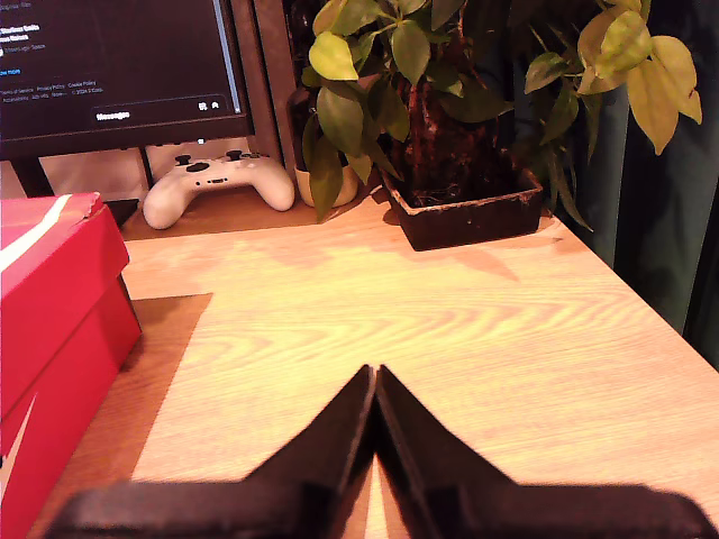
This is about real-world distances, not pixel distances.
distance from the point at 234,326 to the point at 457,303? The 3D distance between the point at 234,326 and the point at 457,303 comes to 17.0 centimetres.
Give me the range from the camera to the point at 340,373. The depth of the point at 340,373 is 33.2 centimetres.
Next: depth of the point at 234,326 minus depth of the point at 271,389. The depth of the point at 234,326 exceeds that of the point at 271,389 by 6.2 centimetres.
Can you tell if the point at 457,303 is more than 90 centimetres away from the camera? No.
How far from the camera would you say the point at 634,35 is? The estimated depth of the point at 634,35 from the camera is 31.5 centimetres.
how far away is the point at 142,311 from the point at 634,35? In the real scene, the point at 634,35 and the point at 142,311 are separated by 40.3 centimetres, point to point.
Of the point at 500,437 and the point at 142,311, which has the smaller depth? For the point at 500,437 versus the point at 142,311, closer to the camera is the point at 500,437.
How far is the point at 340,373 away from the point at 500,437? Straight-line distance, the point at 340,373 to the point at 500,437: 10.7 centimetres.
